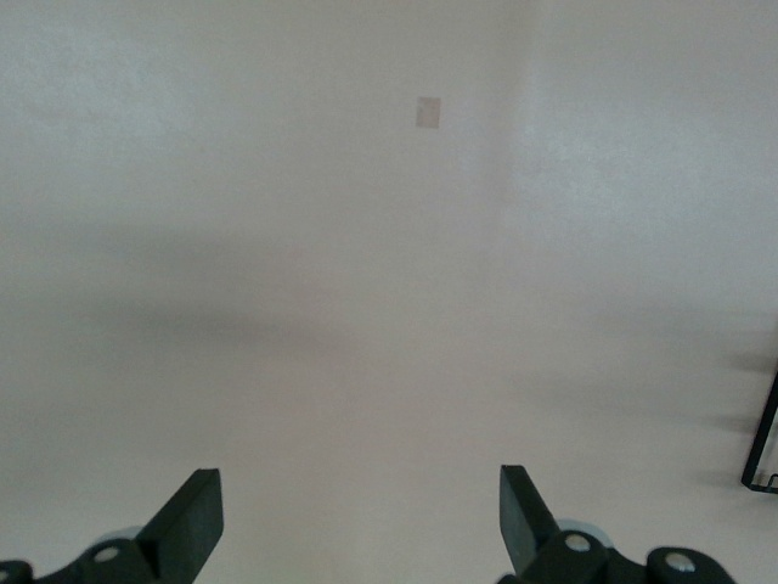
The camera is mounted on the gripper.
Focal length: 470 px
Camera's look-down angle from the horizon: 78 deg
